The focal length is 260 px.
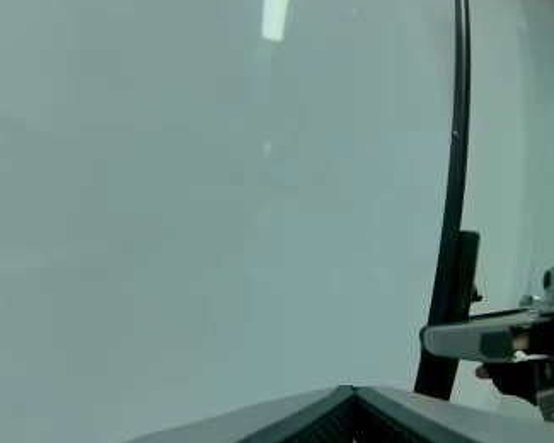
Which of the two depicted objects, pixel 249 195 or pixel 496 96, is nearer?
pixel 249 195

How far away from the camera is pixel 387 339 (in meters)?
0.193

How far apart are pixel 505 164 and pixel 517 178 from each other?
0.242 feet

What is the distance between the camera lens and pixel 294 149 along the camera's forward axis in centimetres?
19.8

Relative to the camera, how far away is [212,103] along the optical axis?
0.651 ft

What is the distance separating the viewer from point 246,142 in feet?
0.647

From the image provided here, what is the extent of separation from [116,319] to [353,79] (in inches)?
10.62

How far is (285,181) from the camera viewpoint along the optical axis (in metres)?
0.197

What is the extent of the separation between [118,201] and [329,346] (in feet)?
0.650

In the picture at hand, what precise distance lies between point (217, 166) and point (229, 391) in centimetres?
17.2

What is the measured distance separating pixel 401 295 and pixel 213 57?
25.2 cm

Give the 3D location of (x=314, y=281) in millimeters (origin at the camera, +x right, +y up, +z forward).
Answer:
(28, -47, 194)

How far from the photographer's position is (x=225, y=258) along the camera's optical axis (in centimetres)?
19.1

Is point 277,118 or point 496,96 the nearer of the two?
point 277,118

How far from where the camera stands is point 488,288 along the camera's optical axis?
0.646 meters

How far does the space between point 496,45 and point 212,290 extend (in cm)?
129.8

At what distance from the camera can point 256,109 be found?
19.9 cm

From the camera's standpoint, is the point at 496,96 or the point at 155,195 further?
the point at 496,96

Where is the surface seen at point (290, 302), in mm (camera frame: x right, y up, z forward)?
(9, -61, 192)

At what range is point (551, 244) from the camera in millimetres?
556

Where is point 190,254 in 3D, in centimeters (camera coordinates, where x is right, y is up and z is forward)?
(-6.3, -2.3, 19.1)
